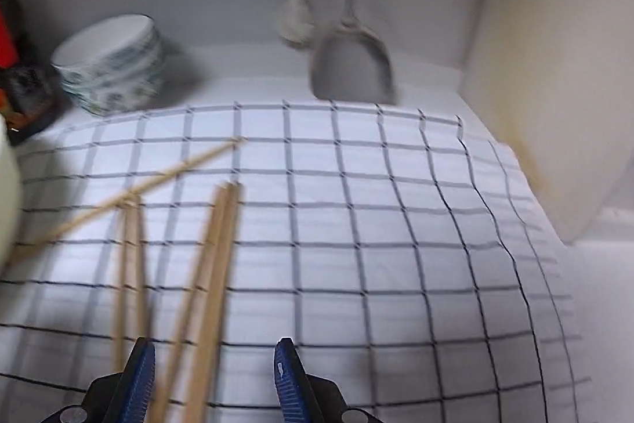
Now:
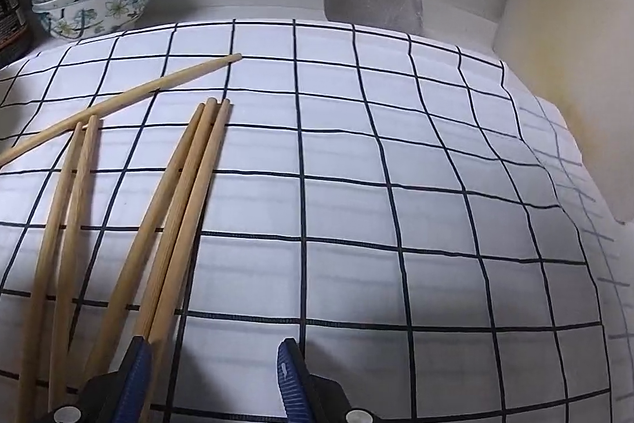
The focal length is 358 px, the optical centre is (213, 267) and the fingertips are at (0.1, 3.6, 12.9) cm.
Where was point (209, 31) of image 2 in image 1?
[218, 115]
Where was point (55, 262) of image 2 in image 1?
[126, 313]
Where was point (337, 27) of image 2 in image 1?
[320, 106]
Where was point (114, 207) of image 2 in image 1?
[163, 272]
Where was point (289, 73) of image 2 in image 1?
[283, 153]
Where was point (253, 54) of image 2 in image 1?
[254, 137]
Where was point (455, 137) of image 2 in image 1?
[413, 196]
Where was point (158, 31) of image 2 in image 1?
[175, 114]
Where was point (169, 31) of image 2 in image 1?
[184, 114]
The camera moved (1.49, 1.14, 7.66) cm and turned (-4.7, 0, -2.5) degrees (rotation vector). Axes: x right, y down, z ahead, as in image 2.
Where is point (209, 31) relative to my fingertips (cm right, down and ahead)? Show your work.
Match in image 1: (218, 115)
Lens distortion: too large to triangulate
Estimated depth ~ 23.4 cm
Right of the camera ~ -0.3 cm
Down from the camera ~ -18.4 cm
From the fingertips = (right, down, depth) - fingertips = (-0.3, -18.4, 23.4) - (0.1, 3.6, 12.9) = (-0.4, -22.0, 10.5) cm
Is that point where the fingertips would close? no
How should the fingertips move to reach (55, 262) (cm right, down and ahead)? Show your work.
Match in image 1: (126, 313)
Lens distortion: too large to triangulate
Estimated depth ~ 16.0 cm
Right of the camera ~ -7.6 cm
Down from the camera ~ -0.2 cm
From the fingertips = (right, down, depth) - fingertips = (-7.6, -0.2, 16.0) - (0.1, 3.6, 12.9) = (-7.7, -3.8, 3.1) cm
Is that point where the fingertips would close? no
